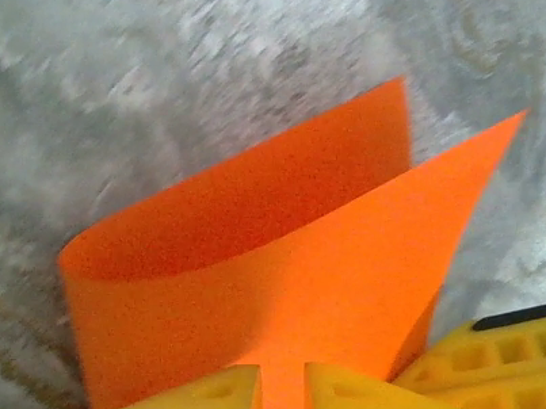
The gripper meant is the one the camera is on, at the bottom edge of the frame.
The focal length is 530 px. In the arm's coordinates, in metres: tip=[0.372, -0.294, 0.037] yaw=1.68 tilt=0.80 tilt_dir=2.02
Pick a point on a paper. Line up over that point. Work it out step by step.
Paper: at (279, 232)
Where the gripper would land: (221, 357)
Offset right in the image ~ 0.017 m
Offset up in the image ~ 0.022 m
Image right, in the arm's axes = (cos(yaw), sin(yaw)) = (cos(1.68), sin(1.68)) = (-0.109, 0.994)
Image up, in the arm's axes = (-sin(yaw), cos(yaw)) = (-0.994, -0.109)
Move = offset right * image right + offset up * image up = 0.017 * (-0.109, 0.994) + 0.022 * (-0.994, -0.109) = (-0.024, 0.014) m
Target = tip + move = (0.372, -0.294) + (-0.024, 0.014) = (0.348, -0.280) m
Distance to move = sqrt((-0.024)**2 + 0.014**2) = 0.028 m
Lined up before moving (within 0.02 m)? 0.028 >= 0.02, so no
